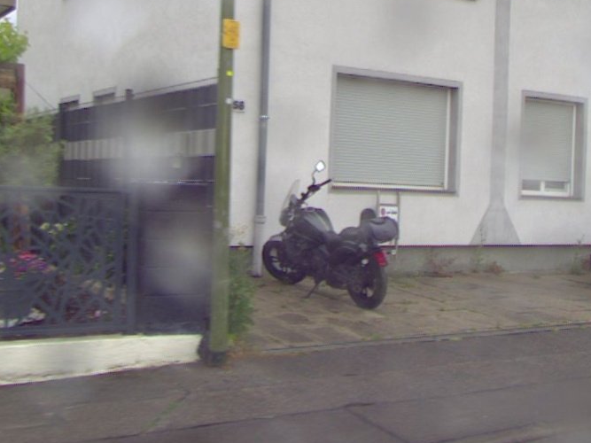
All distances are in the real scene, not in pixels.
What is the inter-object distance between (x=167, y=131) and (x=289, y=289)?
2758 mm

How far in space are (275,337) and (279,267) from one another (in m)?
3.06

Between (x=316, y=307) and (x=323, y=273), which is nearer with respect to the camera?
(x=316, y=307)

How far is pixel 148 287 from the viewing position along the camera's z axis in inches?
257

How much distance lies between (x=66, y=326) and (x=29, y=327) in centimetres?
25

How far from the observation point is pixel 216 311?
21.5 ft

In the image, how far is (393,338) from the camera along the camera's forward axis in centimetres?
833

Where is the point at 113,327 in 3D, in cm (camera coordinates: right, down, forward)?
(-136, 76, 652)

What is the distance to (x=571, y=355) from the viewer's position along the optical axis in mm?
7493

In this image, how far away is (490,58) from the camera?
1309 centimetres

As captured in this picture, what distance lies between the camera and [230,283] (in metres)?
7.36

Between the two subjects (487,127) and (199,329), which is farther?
(487,127)

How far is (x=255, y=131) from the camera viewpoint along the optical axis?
1083cm

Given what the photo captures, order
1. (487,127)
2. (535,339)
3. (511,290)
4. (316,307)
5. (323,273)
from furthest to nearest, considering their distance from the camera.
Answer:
(487,127) > (511,290) > (323,273) > (316,307) > (535,339)

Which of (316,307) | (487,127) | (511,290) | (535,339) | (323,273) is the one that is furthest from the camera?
(487,127)

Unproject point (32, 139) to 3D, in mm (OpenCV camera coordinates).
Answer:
(-2213, -661, 7254)

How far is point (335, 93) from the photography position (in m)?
11.8

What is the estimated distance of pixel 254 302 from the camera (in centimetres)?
866

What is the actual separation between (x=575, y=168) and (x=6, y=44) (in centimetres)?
906

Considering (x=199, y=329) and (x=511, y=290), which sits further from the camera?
(x=511, y=290)

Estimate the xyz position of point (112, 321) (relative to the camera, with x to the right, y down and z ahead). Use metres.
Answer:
(-1.34, 0.70, 6.40)

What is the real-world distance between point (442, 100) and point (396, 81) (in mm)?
916

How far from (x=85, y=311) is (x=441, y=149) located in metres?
7.31
